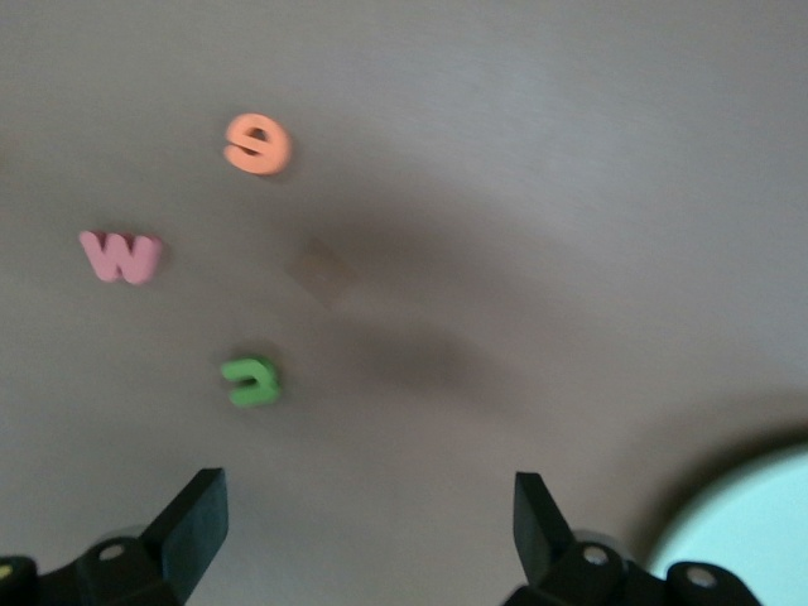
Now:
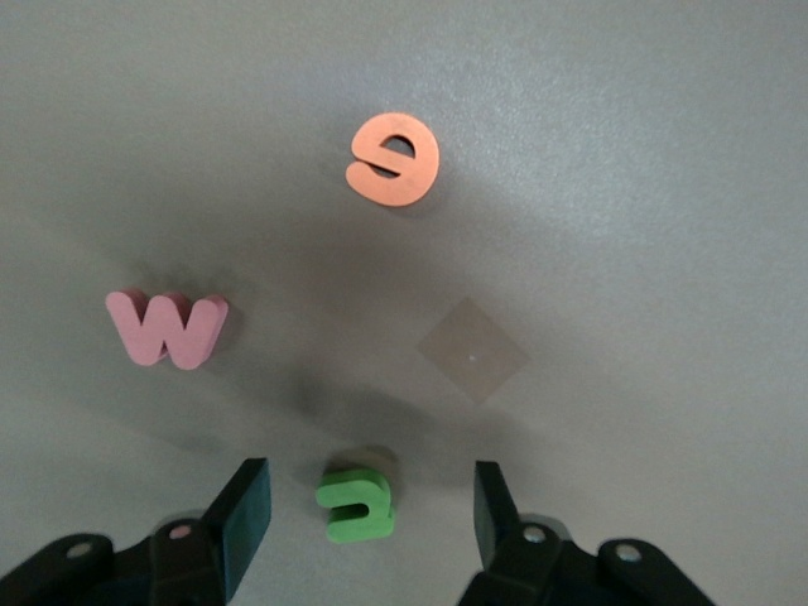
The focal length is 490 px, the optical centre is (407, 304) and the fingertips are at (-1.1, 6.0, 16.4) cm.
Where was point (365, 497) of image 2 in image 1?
[255, 373]
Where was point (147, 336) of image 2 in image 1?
[107, 261]
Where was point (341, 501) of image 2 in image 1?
[239, 375]
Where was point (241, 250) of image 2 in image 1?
[167, 204]
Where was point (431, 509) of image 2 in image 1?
[305, 378]
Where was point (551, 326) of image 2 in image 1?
[371, 253]
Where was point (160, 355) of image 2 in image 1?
[117, 274]
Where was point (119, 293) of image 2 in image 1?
[87, 232]
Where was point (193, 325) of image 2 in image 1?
[138, 255]
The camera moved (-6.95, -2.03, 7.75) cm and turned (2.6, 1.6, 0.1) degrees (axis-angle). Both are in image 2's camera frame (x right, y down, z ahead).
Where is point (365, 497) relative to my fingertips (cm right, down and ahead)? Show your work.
Same point in image 1: (255, 373)
Lens distortion: small
Corrected for the turn = (255, 373) rotated by (-2.6, -1.6, -0.1) degrees = (239, 397)
Parallax in x = 239 - 365 = -126 px
Pixels from centre = 239 - 407 = -168 px
Depth = (focal length · move right - pixels from centre · move ahead) / parallax = (490 · (-6.95) - (-168) · 7.75) / (-126) = (-3405.5 - (-1302)) / (-126) = -2103.5 / (-126) = 16.7 cm
Right of the camera = (x - centre x) · depth / focal length = (365 - 407) · 16.7 / 490 = -1.4 cm
Down from the camera = (y - centre y) · depth / focal length = (497 - 304) · 16.7 / 490 = 6.6 cm
From the fingertips = (right, down, depth) - fingertips = (-1.4, 6.6, 16.7) - (-1.1, 6.0, 16.4) = (-0.3, 0.6, 0.3) cm
Would the fingertips close on that exact spot? yes
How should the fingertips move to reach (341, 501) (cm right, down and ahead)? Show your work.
Same point in image 1: (239, 375)
Lens distortion: small
Corrected for the turn = (239, 375) rotated by (-2.6, -1.6, -0.1) degrees = (222, 399)
Parallax in x = 222 - 341 = -119 px
Pixels from centre = 222 - 407 = -185 px
Depth = (focal length · move right - pixels from centre · move ahead) / parallax = (490 · (-6.95) - (-185) · 7.75) / (-119) = (-3405.5 - (-1433.75)) / (-119) = -1971.75 / (-119) = 16.6 cm
Right of the camera = (x - centre x) · depth / focal length = (341 - 407) · 16.6 / 490 = -2.2 cm
Down from the camera = (y - centre y) · depth / focal length = (501 - 304) · 16.6 / 490 = 6.7 cm
From the fingertips = (right, down, depth) - fingertips = (-2.2, 6.7, 16.6) - (-1.1, 6.0, 16.4) = (-1.1, 0.7, 0.2) cm
Would the fingertips close on that exact spot? yes
